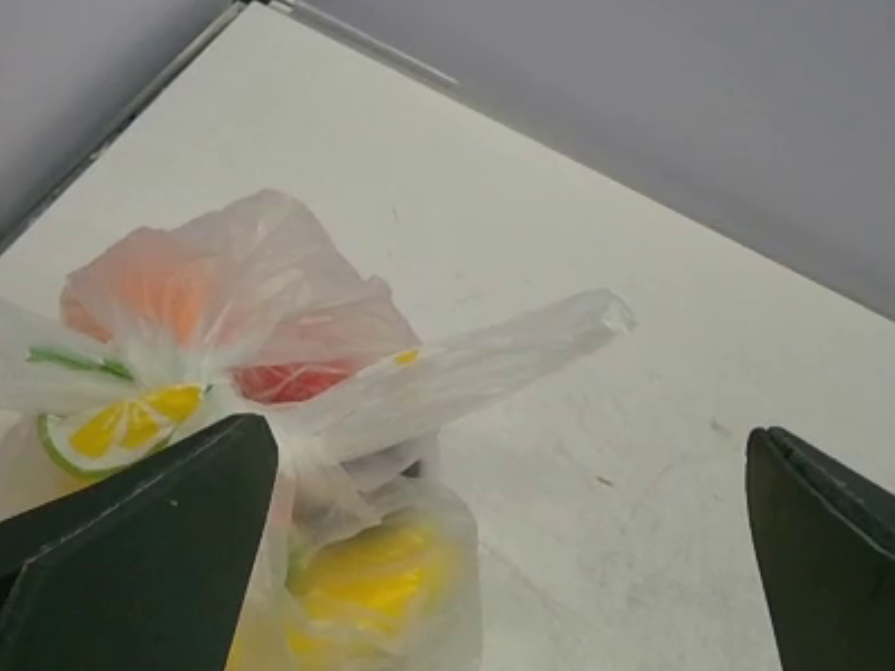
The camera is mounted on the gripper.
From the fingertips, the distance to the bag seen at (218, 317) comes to 253 millimeters.
